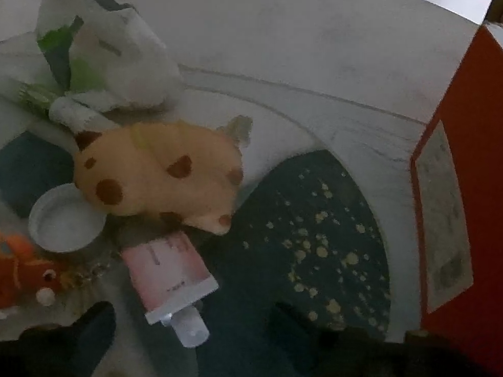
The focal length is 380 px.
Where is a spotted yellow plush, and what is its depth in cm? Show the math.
Location: (160, 174)
Opposite edges: (75, 154), (241, 184)
Size in the image = √((241 − 75)² + (184 − 154)²) = 169 px
Physical size ≈ 7.5 cm
Depth = focal length × physical size / size in the image = 380 × 7.5 / 169 = 16.9 cm
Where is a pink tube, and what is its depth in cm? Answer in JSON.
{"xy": [171, 276], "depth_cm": 14.6}
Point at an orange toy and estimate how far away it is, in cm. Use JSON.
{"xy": [9, 264], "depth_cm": 15.0}
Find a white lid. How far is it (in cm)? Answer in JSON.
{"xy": [68, 225], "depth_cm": 17.5}
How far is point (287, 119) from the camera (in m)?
0.234
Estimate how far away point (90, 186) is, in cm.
15.9
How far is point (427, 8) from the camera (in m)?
0.359
